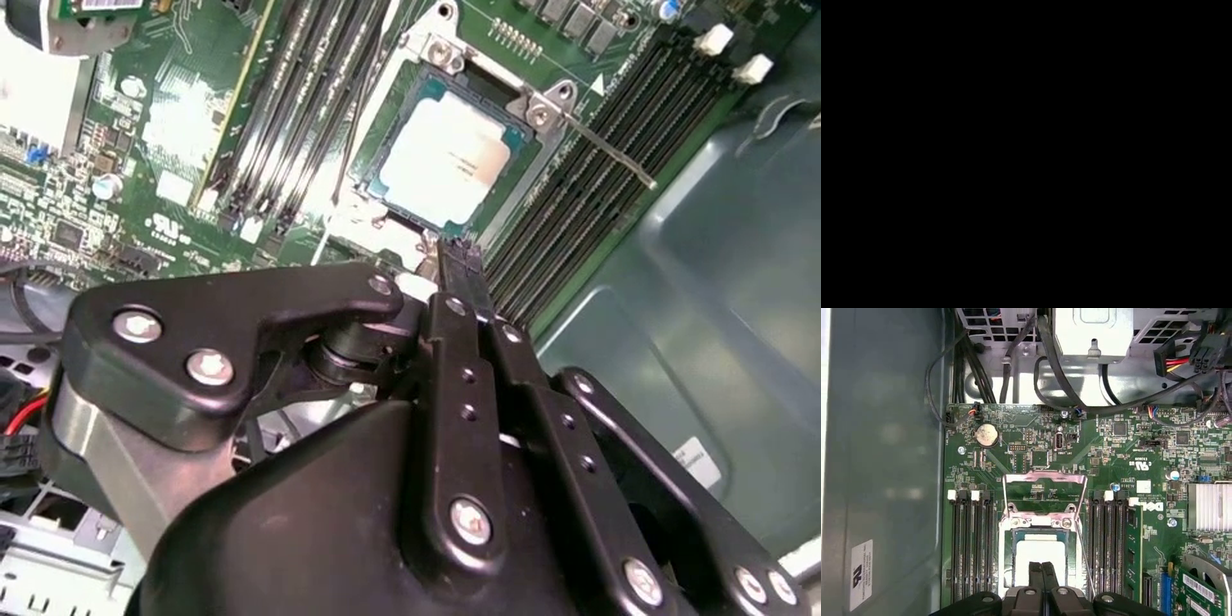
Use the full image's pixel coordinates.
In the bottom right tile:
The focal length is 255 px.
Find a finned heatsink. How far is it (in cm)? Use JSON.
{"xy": [1209, 506], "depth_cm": 22.1}
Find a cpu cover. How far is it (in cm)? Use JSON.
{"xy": [1043, 477], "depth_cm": 22.8}
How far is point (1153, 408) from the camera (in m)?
0.217
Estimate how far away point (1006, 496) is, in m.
0.231
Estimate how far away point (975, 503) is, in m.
0.223
